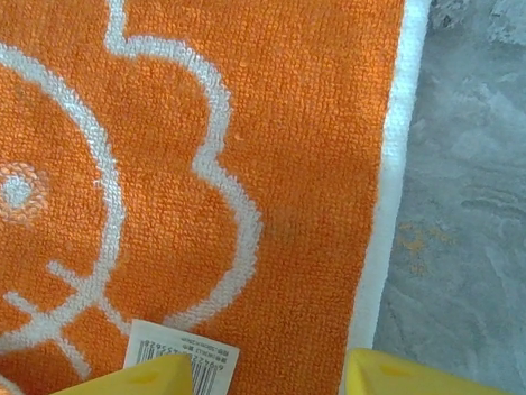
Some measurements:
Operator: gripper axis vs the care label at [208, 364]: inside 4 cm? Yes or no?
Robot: yes
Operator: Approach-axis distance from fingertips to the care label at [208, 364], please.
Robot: 0.022 m
